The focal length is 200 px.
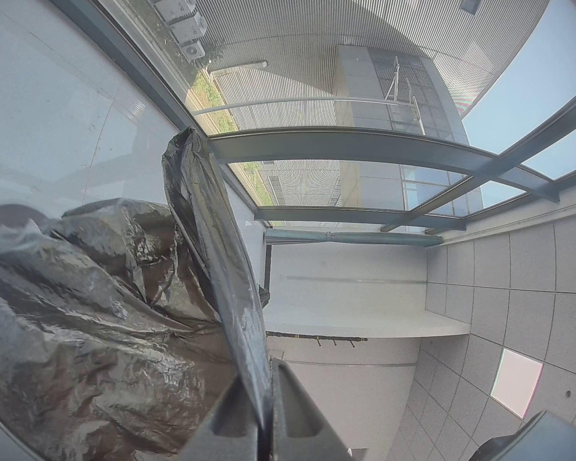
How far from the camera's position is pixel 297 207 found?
245.0 centimetres

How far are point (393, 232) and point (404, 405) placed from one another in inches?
140.76

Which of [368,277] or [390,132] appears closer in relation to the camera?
[390,132]

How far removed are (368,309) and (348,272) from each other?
0.70m

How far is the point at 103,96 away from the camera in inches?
17.20

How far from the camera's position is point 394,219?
237.4cm

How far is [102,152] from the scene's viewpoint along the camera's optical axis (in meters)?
0.48

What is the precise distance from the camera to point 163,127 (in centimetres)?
79.2

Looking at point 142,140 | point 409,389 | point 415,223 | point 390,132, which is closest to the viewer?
point 142,140

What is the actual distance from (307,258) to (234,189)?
194.2 cm

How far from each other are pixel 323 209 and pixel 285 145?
1.41 metres

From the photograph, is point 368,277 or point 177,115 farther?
point 368,277

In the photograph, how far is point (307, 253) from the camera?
3.32 m

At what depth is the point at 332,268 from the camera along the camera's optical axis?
3.25m

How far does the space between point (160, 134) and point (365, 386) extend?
4603mm

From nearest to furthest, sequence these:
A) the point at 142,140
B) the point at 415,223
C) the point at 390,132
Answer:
the point at 142,140
the point at 390,132
the point at 415,223

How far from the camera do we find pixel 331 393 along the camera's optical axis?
10.049 ft

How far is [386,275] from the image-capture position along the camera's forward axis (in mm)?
3193

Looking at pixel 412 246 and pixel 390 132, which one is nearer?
pixel 390 132

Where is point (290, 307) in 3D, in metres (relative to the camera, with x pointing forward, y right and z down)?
(3.149, 0.065, 1.239)

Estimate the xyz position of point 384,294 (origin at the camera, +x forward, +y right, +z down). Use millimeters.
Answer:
(3119, 1620, 1022)

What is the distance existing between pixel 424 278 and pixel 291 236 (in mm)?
2441

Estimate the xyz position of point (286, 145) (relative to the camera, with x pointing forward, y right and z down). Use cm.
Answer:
(110.9, -0.2, -47.6)
